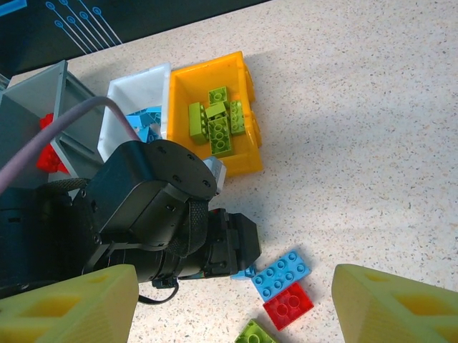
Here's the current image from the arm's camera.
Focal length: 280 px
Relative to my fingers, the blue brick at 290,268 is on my right.
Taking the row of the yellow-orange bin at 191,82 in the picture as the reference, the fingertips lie below it.
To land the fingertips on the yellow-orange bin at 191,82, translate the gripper 6.6 centimeters left, 0.5 centimeters up and 40.5 centimeters forward.
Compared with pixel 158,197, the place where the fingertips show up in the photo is lower.
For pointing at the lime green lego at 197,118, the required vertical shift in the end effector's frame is down.
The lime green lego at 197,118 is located 37.7 centimeters from the end effector's fingertips.
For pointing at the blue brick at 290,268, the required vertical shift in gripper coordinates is down.
